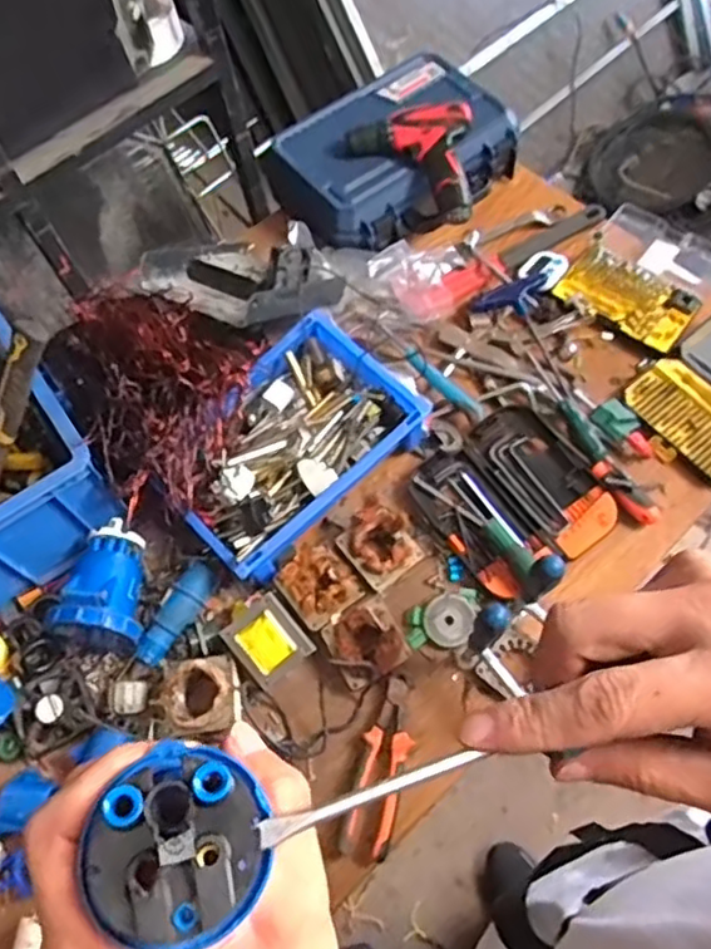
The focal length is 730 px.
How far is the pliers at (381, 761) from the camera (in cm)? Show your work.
Edges: (404, 679), (358, 862)
Real size parallel to the image plane ≈ 21.0 cm
Apparent size = √((404 - 358)² + (862 - 679)²) = 189 px
Distance = focal length × real size / apparent size = 730 × 21.0 / 189 = 81.1 cm
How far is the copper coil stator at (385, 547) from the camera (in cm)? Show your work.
Edges: (356, 513), (406, 574)
Real size parallel to the image plane ≈ 9.8 cm
Apparent size = √((406 - 356)² + (574 - 513)²) = 79 px
Distance = focal length × real size / apparent size = 730 × 9.8 / 79 = 90.6 cm
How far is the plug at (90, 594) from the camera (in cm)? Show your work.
Edges: (114, 518), (114, 653)
Real size parallel to the image plane ≈ 16.0 cm
Apparent size = 653 - 518 = 135 px
Distance = focal length × real size / apparent size = 730 × 16.0 / 135 = 86.5 cm
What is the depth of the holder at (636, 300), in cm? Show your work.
Edges: (570, 266), (685, 329)
Real size parallel to the image plane ≈ 19.4 cm
Apparent size = √((685 - 570)² + (329 - 266)²) = 131 px
Distance = focal length × real size / apparent size = 730 × 19.4 / 131 = 108.1 cm
